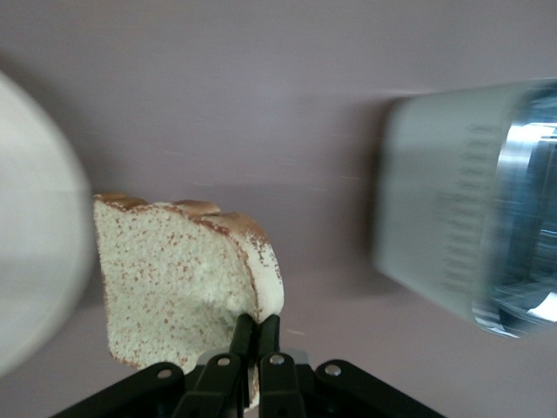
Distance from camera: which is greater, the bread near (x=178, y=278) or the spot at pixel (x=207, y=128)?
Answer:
The spot at pixel (x=207, y=128).
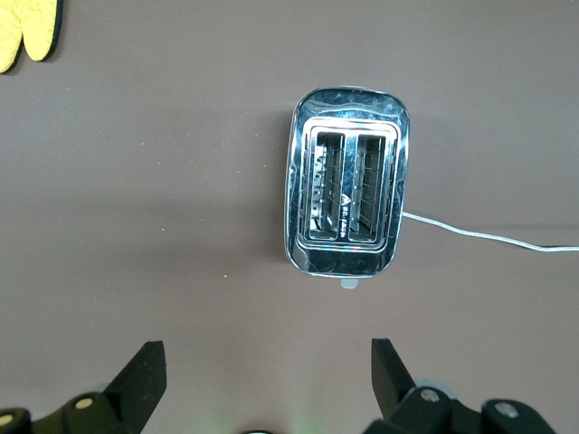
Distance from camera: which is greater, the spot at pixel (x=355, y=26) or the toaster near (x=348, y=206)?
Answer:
The spot at pixel (x=355, y=26).
